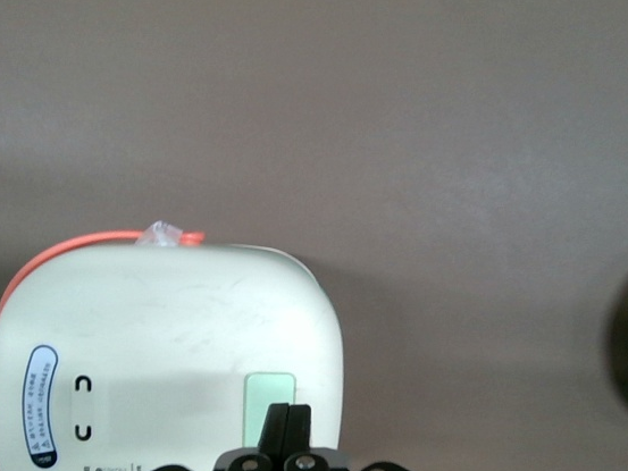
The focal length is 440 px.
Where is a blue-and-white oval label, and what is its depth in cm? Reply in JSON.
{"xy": [41, 404], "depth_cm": 21.9}
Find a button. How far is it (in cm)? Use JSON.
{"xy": [269, 387], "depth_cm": 22.3}
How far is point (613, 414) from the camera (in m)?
0.422
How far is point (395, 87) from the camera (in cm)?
39.2
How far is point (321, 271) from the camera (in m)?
0.402
